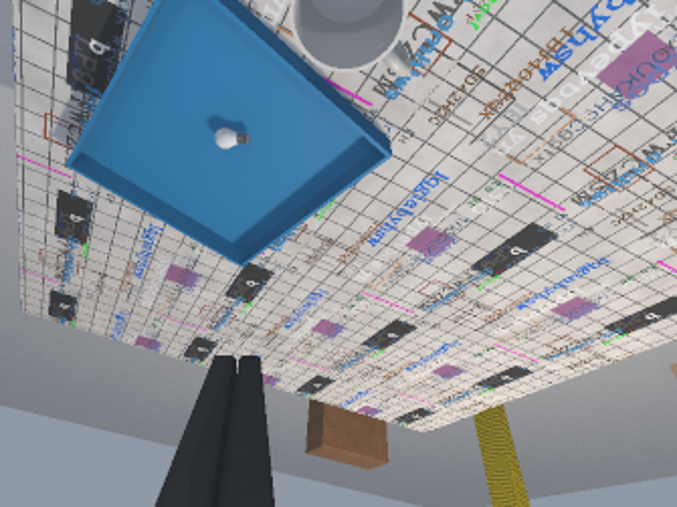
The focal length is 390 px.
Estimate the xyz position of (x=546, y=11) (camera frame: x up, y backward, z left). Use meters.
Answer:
(0.202, -0.333, -0.169)

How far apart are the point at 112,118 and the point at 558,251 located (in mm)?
578

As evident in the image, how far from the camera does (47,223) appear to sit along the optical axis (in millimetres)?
534

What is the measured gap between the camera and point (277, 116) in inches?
15.78

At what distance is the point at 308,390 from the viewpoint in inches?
37.21

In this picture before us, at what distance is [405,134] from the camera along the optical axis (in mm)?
422

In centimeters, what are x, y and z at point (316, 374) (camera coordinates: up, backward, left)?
(-26.0, -87.7, 5.6)

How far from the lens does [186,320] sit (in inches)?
28.61

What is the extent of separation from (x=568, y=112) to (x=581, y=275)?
0.913 ft

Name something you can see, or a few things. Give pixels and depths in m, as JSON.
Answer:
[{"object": "bulb", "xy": [229, 138], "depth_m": 0.400}, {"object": "mug", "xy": [350, 1], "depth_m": 0.318}, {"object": "tray", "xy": [207, 95], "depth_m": 0.382}]

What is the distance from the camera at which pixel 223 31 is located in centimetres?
33.5

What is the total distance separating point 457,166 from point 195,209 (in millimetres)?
330

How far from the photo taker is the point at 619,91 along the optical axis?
388 mm

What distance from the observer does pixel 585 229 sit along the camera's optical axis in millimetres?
526
